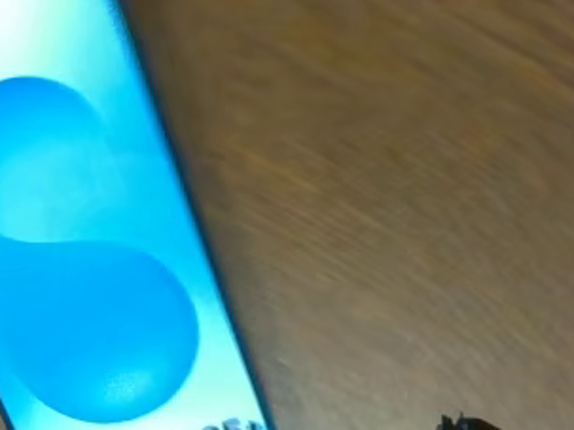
Pixel <322, 0> — depth? I need it in inches. -> Depth: 6.9 in.
How much farther than pixel <78, 129> is pixel <453, 233> from the camera? I need it in inches. -> Something like 1.3 in.
How far off is pixel <150, 269> from whoever took this picture? I need it in inches. -> Its depth is about 6.6 in.
Compute the depth of pixel <82, 203> in camera coordinates. I need it in inches. -> Around 6.4 in.
Q: distance between pixel <48, 207> and pixel <78, 129>? I need it in inches. -> My estimate is 0.9 in.
what depth is pixel <112, 260> at
I need it in inches. -> Its depth is about 6.5 in.
